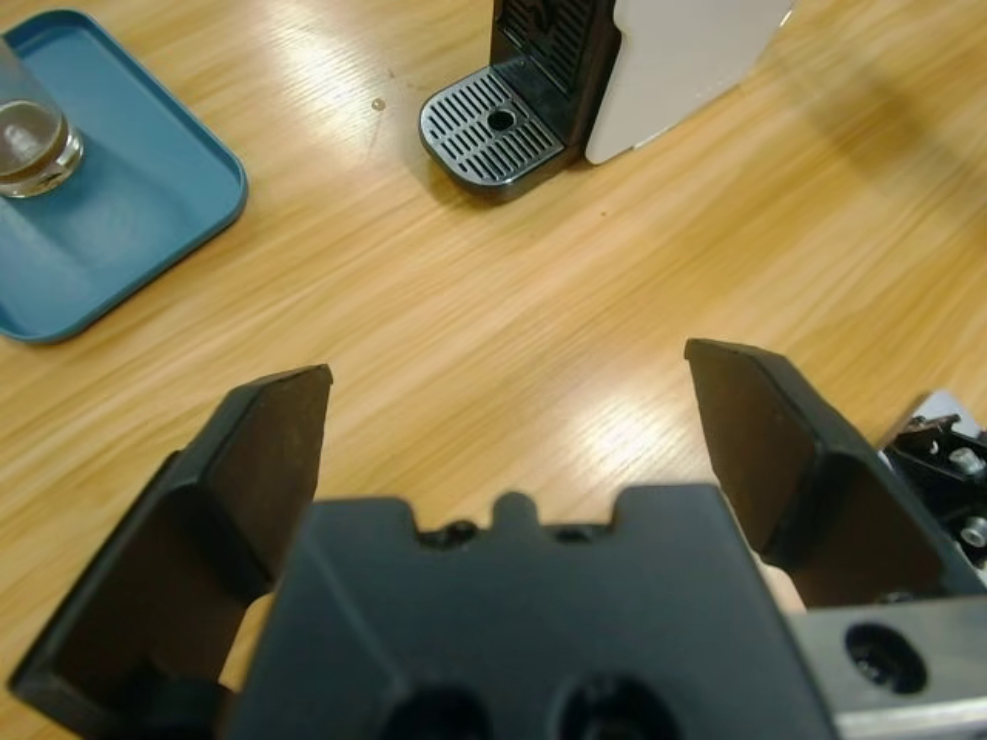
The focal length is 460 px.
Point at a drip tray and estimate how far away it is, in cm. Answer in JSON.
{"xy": [485, 134], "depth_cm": 30.4}
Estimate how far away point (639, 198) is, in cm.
33.4
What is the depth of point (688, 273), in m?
0.322
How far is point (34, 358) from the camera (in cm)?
26.0
